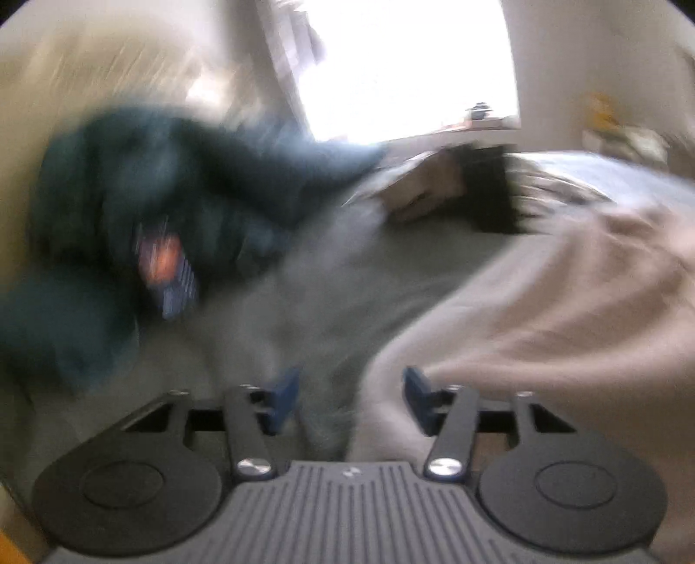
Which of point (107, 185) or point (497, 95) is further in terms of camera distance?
point (497, 95)

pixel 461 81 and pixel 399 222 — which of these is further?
pixel 461 81

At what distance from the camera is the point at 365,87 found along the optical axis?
2155 millimetres

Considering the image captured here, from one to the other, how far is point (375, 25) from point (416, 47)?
1.213 ft

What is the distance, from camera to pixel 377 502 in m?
0.053

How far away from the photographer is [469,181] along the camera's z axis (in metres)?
0.554

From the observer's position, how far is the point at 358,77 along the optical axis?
6.936 feet

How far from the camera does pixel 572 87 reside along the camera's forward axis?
1.625 m

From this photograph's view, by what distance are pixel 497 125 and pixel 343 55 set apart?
4.254 feet

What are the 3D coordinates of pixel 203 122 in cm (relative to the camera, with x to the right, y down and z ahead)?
(-26.1, -30.9, 47.6)

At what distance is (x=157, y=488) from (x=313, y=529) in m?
0.032

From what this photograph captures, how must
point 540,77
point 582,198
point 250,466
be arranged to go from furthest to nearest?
point 540,77
point 582,198
point 250,466

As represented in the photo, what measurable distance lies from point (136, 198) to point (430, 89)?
2410mm

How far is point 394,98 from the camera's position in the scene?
7.113ft

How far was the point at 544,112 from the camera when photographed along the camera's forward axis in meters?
1.802

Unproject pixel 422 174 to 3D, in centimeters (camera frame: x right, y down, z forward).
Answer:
(13.5, -22.2, 55.8)

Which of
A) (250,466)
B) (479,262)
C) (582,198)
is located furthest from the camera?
(582,198)

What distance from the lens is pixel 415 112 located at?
219.6 cm

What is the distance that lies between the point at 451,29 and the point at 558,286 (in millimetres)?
2609

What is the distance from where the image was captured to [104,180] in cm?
36.3

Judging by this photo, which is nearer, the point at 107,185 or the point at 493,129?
the point at 107,185

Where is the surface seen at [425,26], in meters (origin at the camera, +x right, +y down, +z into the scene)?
(0.586, -2.080, 1.804)
